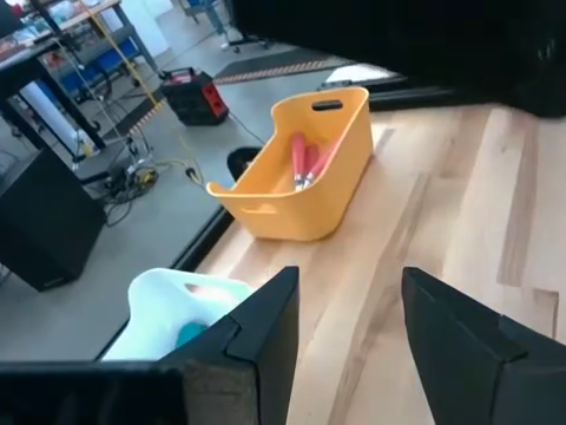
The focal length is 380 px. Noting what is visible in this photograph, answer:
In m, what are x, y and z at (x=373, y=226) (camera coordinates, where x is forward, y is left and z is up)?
(0.393, -0.095, -0.014)

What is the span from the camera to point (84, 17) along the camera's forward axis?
3865mm

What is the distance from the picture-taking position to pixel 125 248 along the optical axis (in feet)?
7.532

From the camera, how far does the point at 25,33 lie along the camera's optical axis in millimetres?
2920

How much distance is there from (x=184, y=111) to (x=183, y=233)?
1.451 m

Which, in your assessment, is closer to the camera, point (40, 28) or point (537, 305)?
point (537, 305)

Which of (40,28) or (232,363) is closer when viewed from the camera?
(232,363)

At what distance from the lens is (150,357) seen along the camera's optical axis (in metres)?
0.352

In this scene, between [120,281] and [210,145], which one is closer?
[120,281]

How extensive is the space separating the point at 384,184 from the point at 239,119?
277.0 centimetres

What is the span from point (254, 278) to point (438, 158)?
0.249 m

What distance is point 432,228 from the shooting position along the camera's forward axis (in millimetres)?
357

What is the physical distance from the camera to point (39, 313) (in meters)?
2.130

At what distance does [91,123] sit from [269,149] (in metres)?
3.459

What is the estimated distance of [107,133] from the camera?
3525mm

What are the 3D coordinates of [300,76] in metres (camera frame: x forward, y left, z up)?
(3.289, -0.153, 1.171)

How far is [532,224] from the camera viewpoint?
12.35 inches
